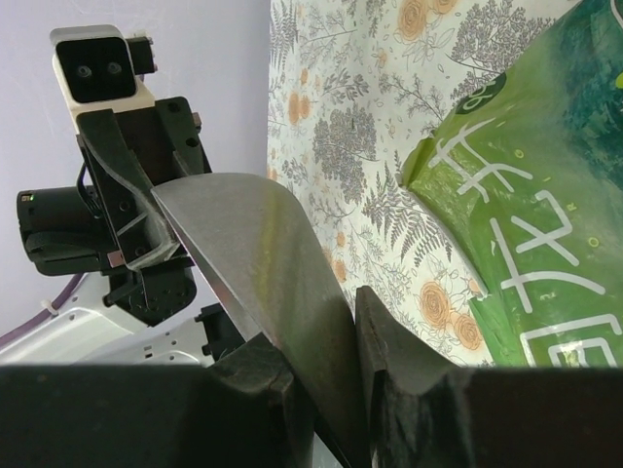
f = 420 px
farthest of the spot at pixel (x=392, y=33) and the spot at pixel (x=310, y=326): the spot at pixel (x=392, y=33)
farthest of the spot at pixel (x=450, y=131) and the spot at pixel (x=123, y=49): the spot at pixel (x=123, y=49)
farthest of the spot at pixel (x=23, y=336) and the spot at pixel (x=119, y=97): the spot at pixel (x=23, y=336)
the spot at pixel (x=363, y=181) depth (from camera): 43.4 cm
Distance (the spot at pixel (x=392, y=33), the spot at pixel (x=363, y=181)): 14.1 cm
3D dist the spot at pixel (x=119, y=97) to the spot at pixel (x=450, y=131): 22.6 cm
